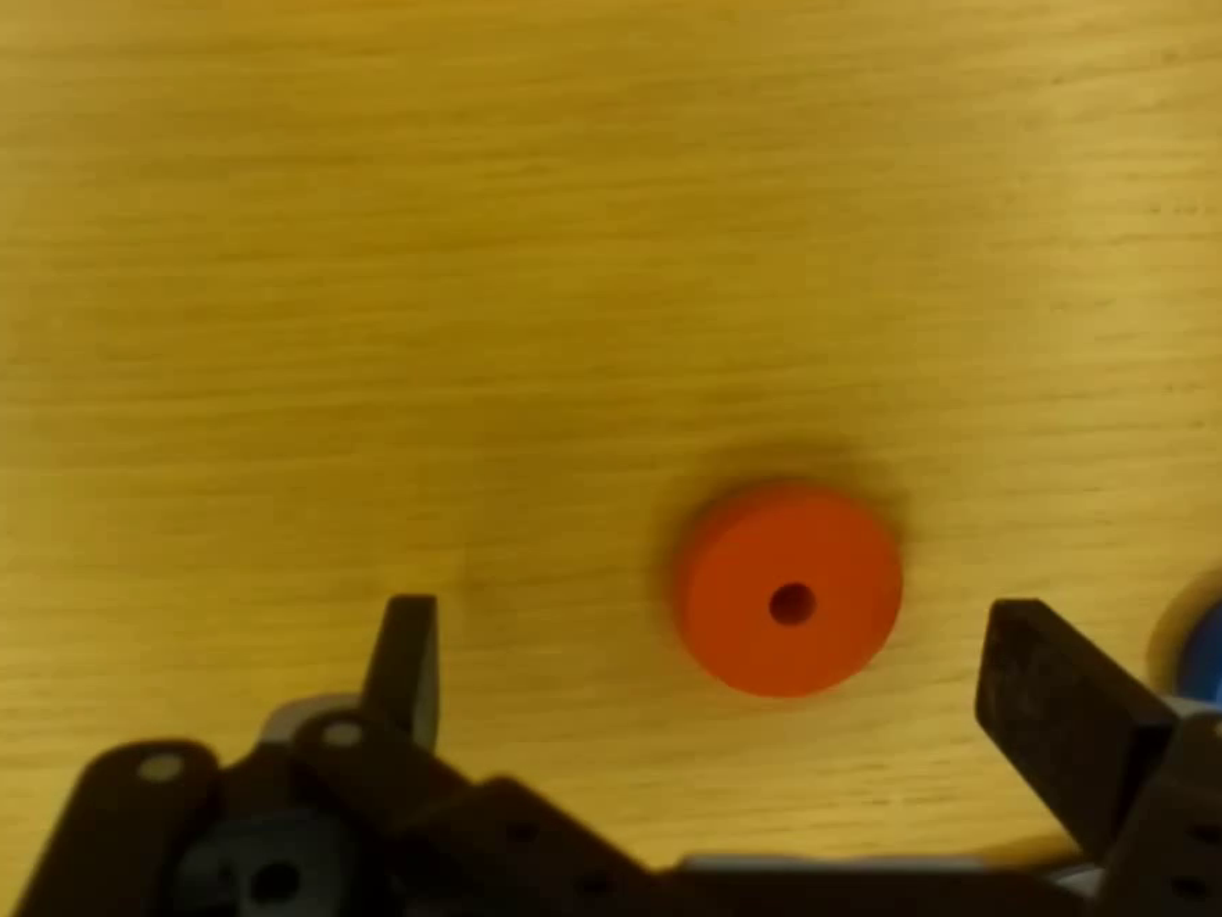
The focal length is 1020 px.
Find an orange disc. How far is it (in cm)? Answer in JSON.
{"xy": [785, 595], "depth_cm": 17.1}
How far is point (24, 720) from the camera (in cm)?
17.7
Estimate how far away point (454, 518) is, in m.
0.168
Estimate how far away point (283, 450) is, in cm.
16.3
